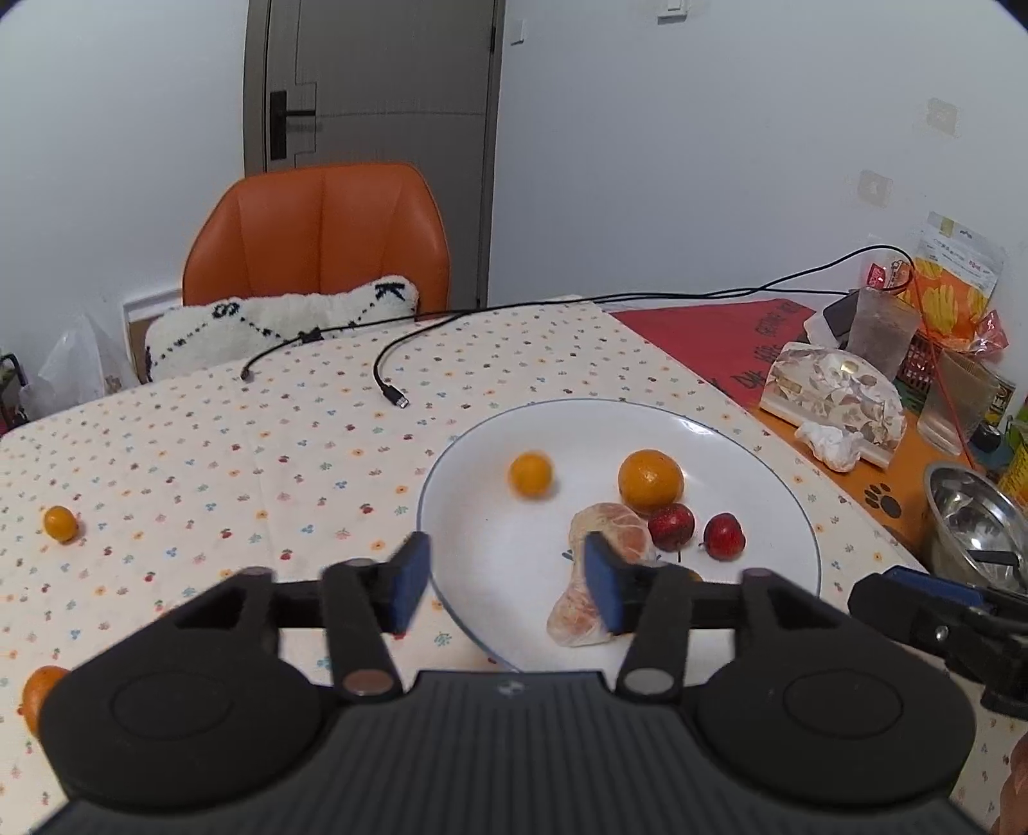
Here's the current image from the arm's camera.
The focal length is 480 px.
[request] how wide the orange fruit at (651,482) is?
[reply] About 3.6 cm
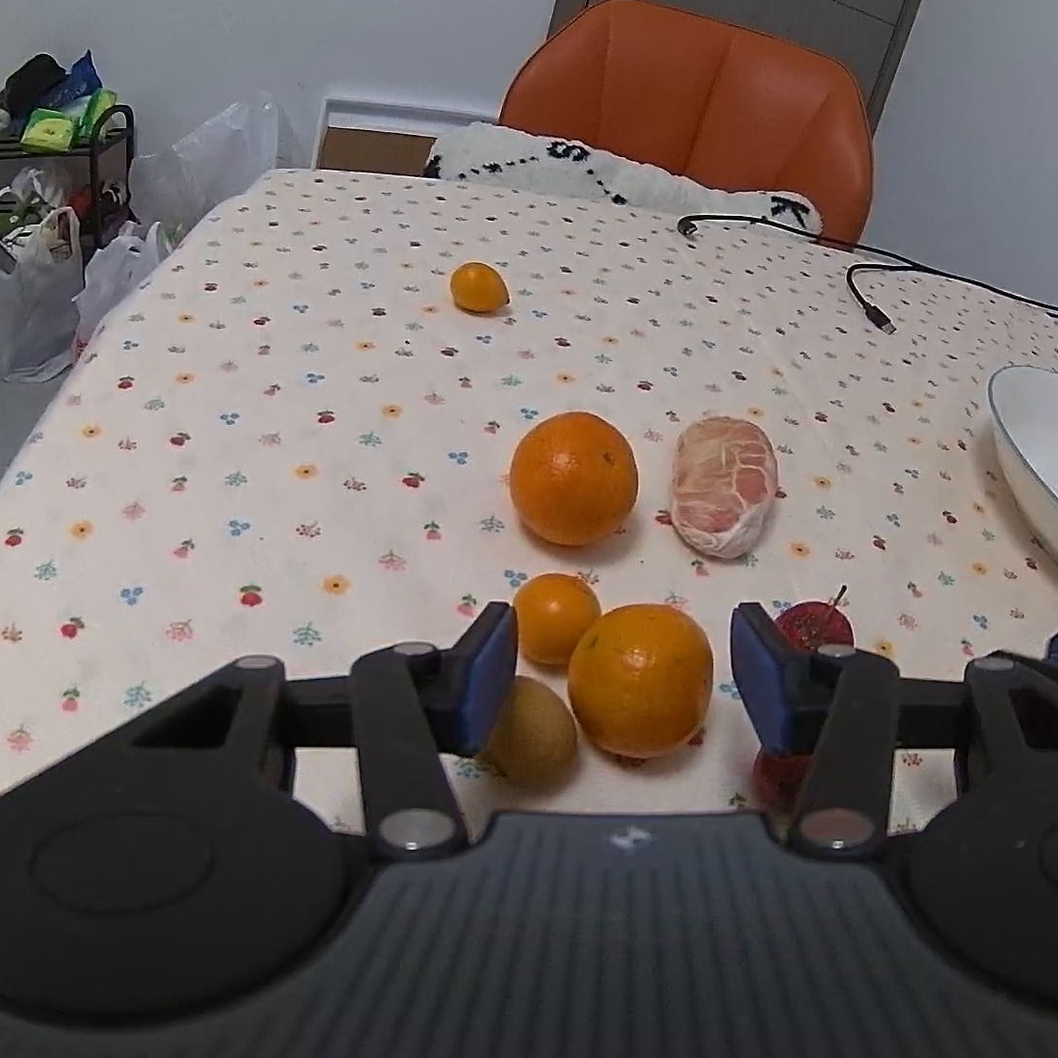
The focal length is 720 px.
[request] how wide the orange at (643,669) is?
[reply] About 3.5 cm
